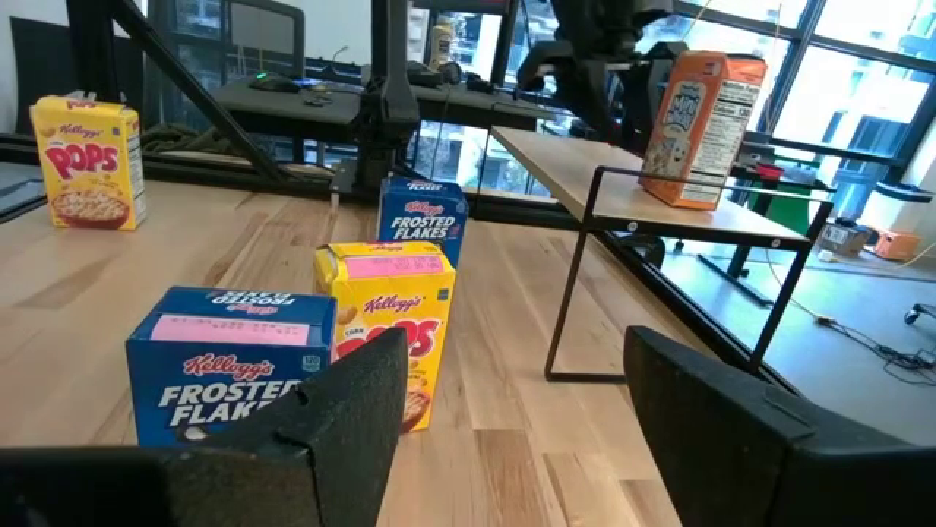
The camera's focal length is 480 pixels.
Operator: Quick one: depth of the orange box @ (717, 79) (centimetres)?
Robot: 36.5 centimetres, roughly.
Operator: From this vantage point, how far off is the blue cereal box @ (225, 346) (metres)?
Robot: Its depth is about 0.178 metres.
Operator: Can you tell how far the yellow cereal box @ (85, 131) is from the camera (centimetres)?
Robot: 46.1 centimetres or so.
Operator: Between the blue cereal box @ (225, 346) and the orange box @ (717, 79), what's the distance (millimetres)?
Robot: Close to 380 millimetres.
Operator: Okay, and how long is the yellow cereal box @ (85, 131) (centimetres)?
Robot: 12.8 centimetres, roughly.
